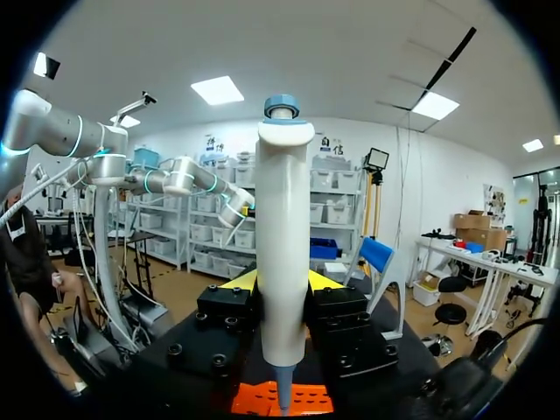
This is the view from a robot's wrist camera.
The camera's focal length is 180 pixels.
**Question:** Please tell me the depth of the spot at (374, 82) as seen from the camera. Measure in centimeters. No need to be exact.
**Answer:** 164 cm

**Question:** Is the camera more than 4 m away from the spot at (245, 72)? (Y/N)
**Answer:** N

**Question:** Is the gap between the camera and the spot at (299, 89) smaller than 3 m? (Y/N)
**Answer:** Y

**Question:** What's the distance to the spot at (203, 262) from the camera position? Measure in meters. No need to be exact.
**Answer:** 2.47 m

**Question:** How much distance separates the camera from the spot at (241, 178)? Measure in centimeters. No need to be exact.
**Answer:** 237 cm

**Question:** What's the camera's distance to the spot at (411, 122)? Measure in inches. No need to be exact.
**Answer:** 91 in

